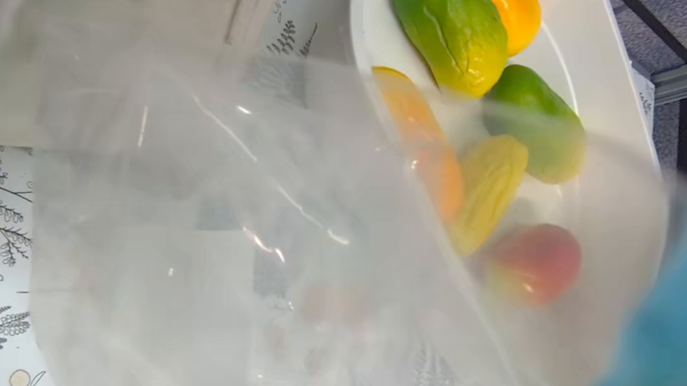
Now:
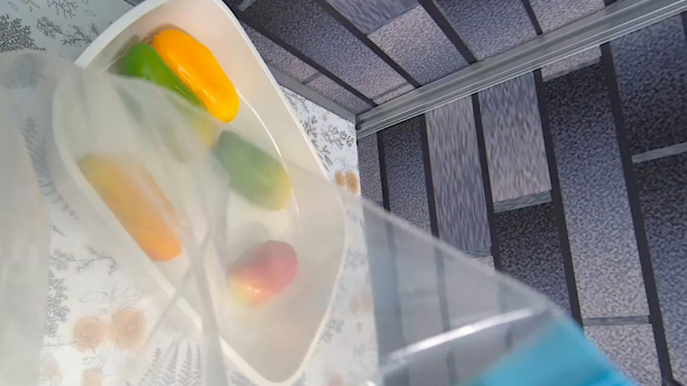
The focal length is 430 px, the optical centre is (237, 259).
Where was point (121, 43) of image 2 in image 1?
out of view
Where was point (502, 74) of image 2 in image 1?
out of view
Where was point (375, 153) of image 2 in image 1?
[672, 130]
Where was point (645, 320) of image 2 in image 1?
out of view
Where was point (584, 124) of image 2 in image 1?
out of view
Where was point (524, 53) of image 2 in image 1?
out of view
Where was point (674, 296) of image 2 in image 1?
out of view
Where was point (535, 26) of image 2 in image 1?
out of view
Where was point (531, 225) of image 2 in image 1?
out of view
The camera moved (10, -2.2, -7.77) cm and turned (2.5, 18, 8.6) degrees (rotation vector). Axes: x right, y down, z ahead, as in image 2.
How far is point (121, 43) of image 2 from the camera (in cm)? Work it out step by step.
In image 1: out of view, so can't triangulate
Estimated depth ≈ 39.9 cm
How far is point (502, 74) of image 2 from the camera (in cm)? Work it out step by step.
In image 1: out of view, so can't triangulate
Estimated depth ≈ 70.6 cm
